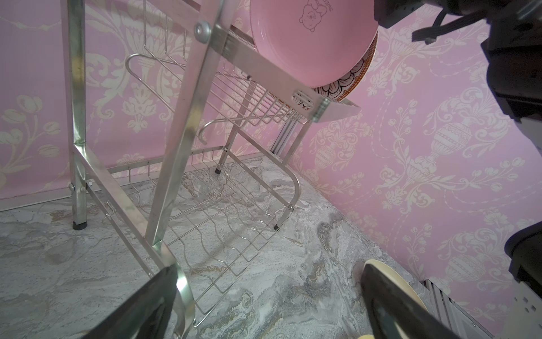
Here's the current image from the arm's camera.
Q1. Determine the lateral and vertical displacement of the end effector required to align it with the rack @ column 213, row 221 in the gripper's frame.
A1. 0.118 metres to the left and 0.202 metres down

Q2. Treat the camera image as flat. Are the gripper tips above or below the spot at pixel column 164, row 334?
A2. above

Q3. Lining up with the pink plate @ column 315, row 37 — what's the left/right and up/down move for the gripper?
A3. 0.082 metres to the right and 0.125 metres up

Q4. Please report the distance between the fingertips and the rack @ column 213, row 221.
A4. 0.351 metres

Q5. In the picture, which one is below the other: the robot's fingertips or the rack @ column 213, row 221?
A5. the robot's fingertips

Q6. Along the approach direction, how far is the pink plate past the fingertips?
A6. 0.310 metres

